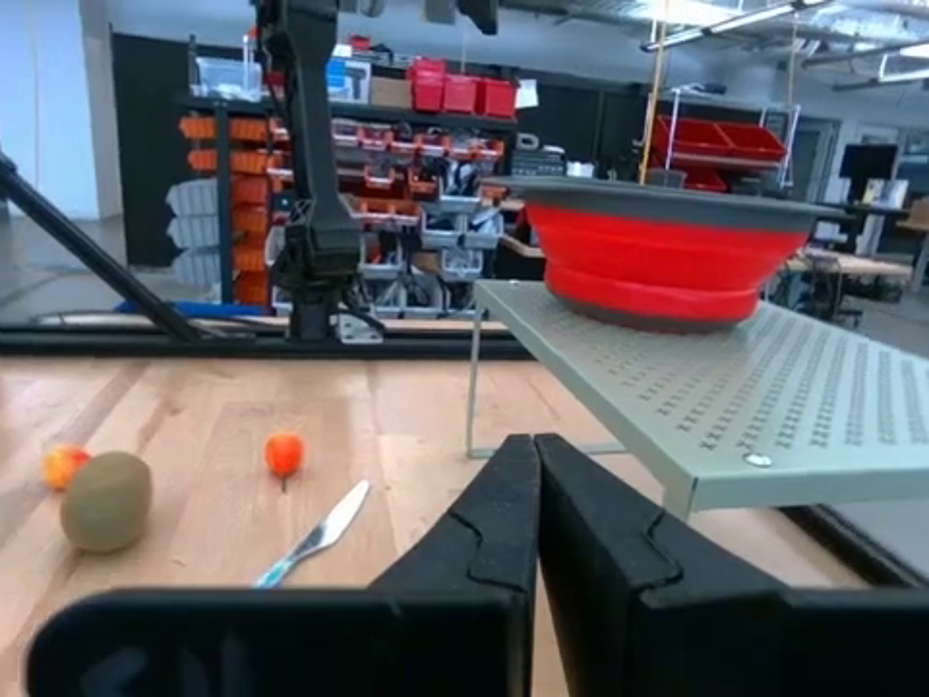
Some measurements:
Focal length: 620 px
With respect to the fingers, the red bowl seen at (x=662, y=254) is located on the right.
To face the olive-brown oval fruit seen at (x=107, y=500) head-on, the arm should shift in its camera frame down.
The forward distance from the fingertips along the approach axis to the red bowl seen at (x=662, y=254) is 10 inches.
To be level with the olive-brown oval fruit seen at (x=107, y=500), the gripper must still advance 8 inches.
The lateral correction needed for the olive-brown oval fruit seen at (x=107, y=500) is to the left.
